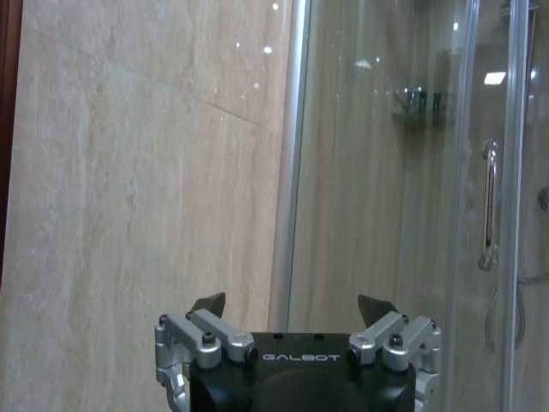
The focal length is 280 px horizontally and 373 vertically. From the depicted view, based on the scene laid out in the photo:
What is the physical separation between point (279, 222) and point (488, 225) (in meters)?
0.397

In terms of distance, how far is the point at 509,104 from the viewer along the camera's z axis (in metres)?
0.435

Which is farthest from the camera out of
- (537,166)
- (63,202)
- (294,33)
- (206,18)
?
(537,166)

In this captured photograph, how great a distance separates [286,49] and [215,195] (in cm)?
33.2

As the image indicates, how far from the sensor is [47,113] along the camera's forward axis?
37.4 cm

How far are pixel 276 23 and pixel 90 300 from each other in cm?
56.3

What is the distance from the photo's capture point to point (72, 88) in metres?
0.391

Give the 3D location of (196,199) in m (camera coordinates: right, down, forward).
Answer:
(-0.152, -0.015, 0.528)

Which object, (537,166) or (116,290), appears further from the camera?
(537,166)

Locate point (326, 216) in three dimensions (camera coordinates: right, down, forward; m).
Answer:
(0.125, 0.013, 0.716)

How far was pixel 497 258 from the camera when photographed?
1.404ft

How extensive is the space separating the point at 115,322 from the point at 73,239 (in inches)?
4.58

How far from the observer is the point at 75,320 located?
0.405 m

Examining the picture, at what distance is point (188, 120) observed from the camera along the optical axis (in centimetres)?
51.1

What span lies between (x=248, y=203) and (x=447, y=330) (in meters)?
0.407

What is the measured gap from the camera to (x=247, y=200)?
611 millimetres

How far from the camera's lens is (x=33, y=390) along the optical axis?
0.377m

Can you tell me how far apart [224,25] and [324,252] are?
450 mm

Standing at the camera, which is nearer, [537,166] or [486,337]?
[486,337]

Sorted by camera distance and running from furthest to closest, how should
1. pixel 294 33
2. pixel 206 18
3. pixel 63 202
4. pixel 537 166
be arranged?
pixel 537 166
pixel 294 33
pixel 206 18
pixel 63 202

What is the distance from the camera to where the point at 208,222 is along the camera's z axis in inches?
21.53

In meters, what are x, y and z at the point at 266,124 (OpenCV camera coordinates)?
(-0.026, -0.147, 0.642)

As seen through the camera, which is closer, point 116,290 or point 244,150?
point 116,290
